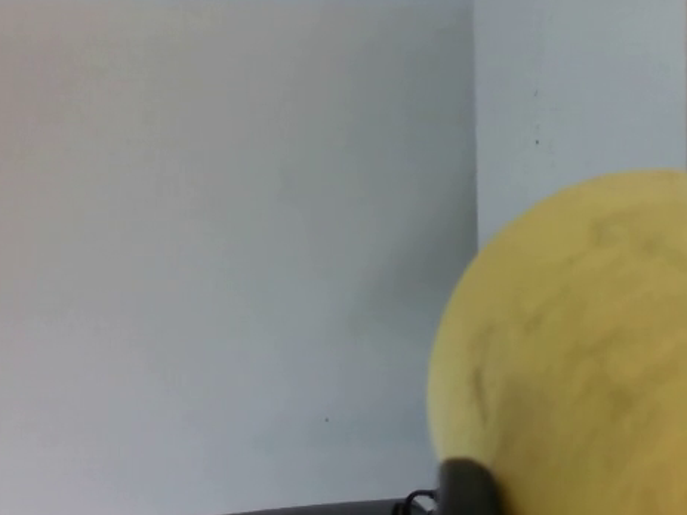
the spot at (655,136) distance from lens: 69.5 cm
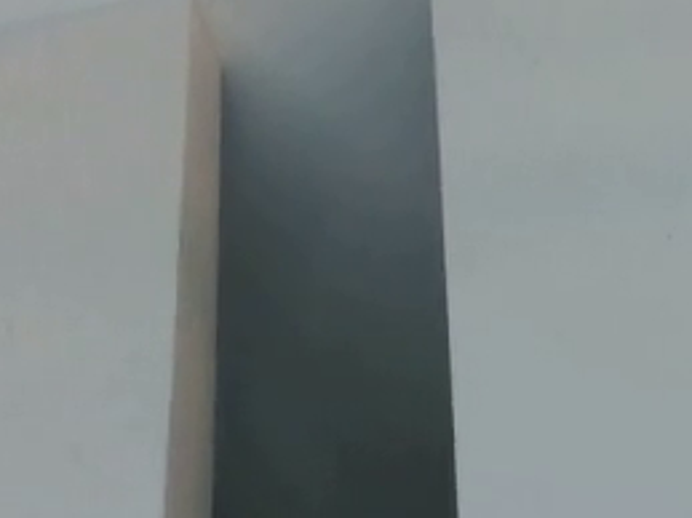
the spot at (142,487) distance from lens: 40.8 cm
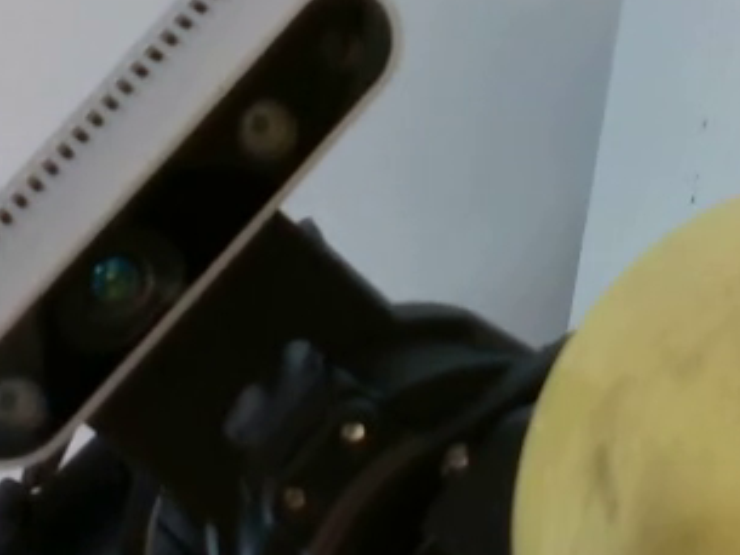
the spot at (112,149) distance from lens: 21.0 cm
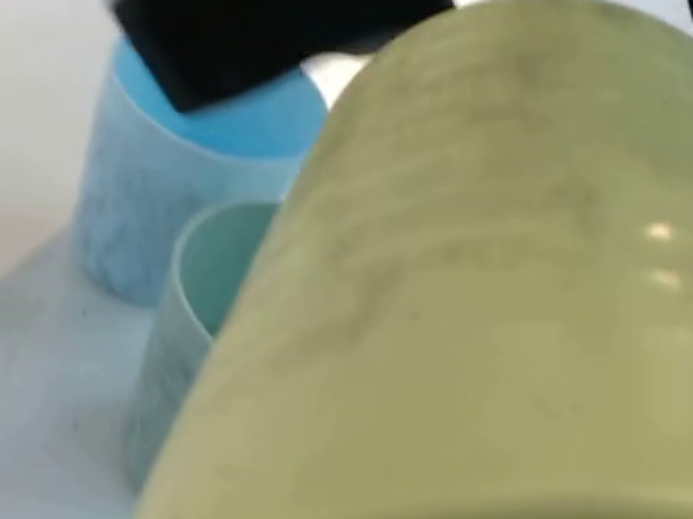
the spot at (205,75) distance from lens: 18.6 cm
